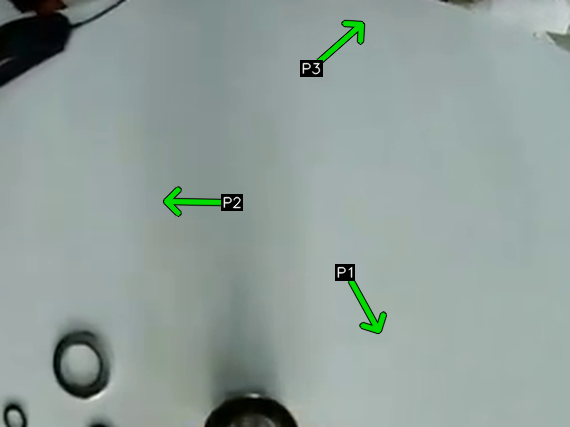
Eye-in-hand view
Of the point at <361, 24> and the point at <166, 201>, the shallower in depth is the point at <166, 201>.
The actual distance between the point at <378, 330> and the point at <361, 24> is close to nine inches.
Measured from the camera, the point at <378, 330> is seven inches away.
